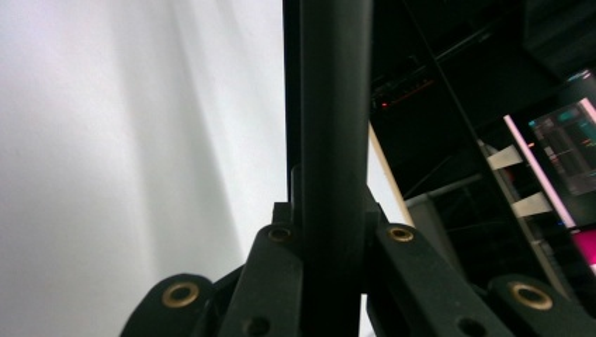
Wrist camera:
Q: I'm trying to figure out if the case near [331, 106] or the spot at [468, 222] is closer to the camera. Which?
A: the case near [331, 106]
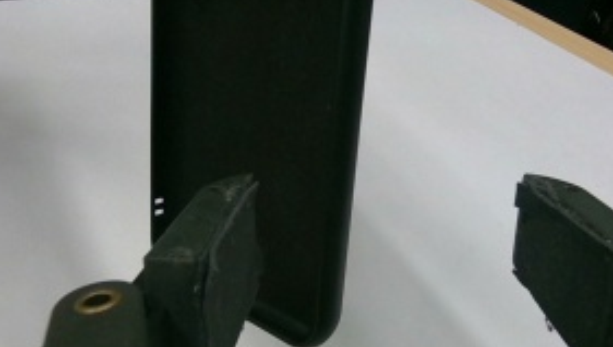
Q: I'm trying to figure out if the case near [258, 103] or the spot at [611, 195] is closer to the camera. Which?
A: the case near [258, 103]
